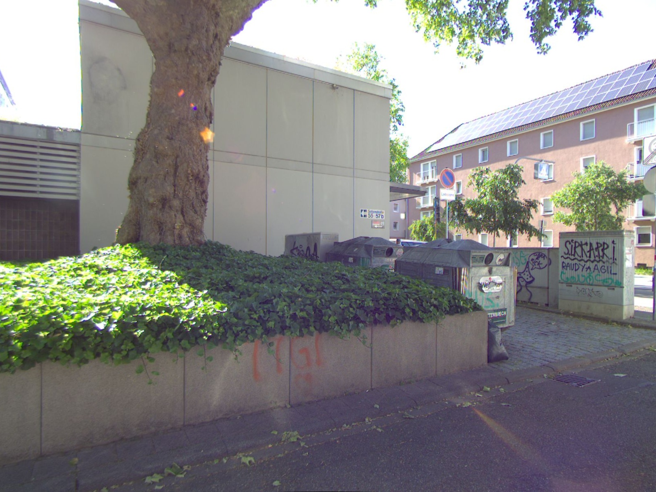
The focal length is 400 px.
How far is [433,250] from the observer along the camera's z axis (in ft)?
21.4

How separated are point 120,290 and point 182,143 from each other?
362 cm

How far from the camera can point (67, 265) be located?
5008mm

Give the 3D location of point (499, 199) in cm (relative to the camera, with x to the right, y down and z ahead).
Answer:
(776, -201, 1820)

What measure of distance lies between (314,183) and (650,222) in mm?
27861

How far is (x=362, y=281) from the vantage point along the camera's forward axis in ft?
16.7

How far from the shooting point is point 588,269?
925cm

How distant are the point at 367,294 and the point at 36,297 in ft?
10.3

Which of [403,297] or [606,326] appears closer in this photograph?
[403,297]

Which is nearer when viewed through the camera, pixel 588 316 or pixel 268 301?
pixel 268 301

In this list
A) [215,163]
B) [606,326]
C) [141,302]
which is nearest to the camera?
[141,302]

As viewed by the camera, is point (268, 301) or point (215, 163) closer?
point (268, 301)

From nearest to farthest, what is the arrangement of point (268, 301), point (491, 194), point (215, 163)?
point (268, 301) < point (215, 163) < point (491, 194)

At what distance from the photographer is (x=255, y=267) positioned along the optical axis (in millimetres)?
6061

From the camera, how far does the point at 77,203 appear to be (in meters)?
10.1

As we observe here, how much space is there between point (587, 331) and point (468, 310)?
3.71 metres

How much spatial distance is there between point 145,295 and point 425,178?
45921mm

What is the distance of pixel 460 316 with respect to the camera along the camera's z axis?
5.24 meters

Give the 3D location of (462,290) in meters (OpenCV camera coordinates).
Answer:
(2.03, 0.64, 6.08)

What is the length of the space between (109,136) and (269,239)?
5.15m

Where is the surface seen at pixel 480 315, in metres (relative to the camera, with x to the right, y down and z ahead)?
(2.31, 1.02, 6.09)

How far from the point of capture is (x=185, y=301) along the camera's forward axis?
12.1 feet

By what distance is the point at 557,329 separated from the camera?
7620 mm
